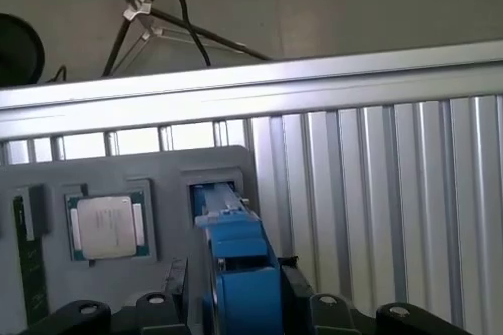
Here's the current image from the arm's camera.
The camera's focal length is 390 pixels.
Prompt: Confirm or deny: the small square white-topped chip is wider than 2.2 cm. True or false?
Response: True.

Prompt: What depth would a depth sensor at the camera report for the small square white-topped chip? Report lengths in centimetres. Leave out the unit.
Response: 26.5

